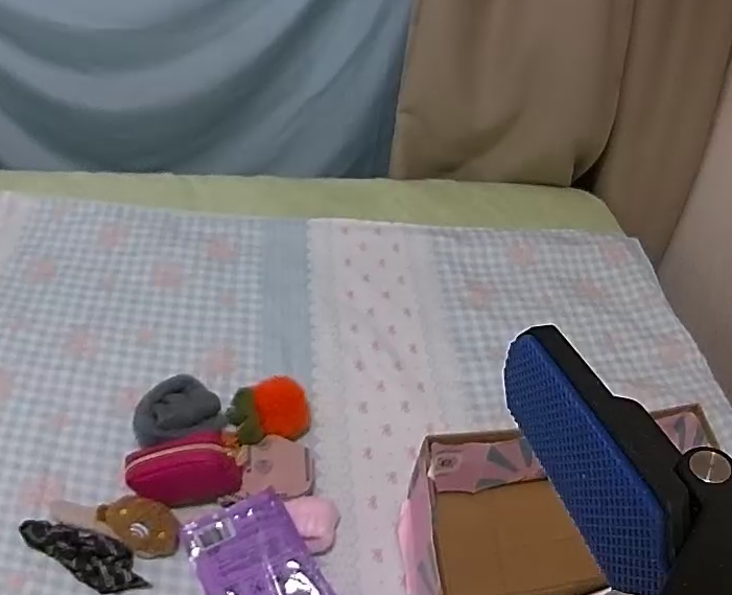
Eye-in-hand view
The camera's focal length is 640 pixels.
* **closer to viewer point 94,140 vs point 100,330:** Point 100,330
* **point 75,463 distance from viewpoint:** 61.1 centimeters
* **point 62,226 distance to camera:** 90.1 centimeters
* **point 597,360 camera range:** 82.9 centimeters
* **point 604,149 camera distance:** 103.3 centimeters
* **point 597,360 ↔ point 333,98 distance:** 65.2 centimeters
